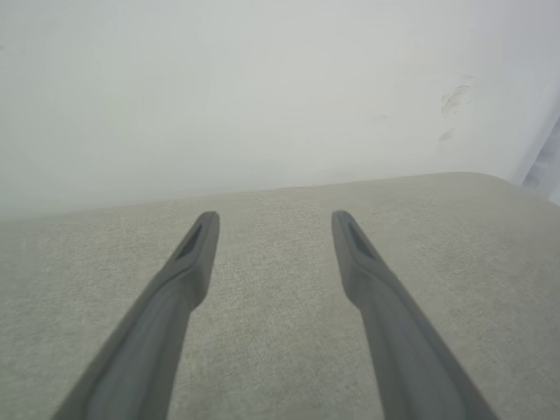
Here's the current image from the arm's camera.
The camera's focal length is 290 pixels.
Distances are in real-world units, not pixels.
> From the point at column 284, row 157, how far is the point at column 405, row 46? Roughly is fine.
33 cm
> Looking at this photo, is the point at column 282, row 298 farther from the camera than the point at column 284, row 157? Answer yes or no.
no
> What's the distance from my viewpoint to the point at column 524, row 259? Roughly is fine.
31 cm
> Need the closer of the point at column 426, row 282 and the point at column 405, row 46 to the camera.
the point at column 426, row 282
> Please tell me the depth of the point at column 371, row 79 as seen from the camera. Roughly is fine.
56 cm
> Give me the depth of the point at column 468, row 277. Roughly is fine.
28 cm
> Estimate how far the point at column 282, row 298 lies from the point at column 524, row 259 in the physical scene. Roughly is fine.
28 cm
